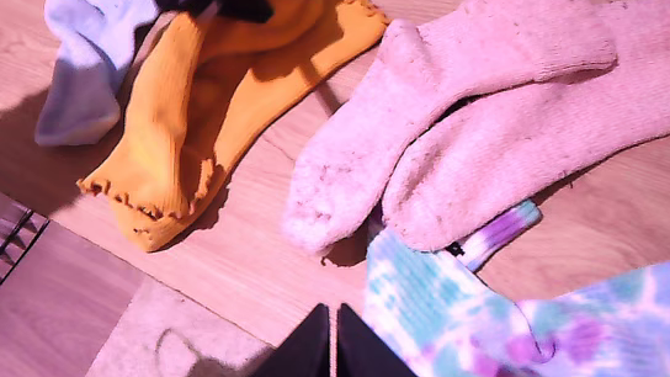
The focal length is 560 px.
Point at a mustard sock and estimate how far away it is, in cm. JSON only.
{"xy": [256, 70], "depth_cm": 37.6}
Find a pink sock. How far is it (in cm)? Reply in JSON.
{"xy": [527, 27], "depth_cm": 30.9}
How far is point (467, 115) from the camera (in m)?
0.295
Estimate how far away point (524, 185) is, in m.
0.283
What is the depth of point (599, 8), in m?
0.324
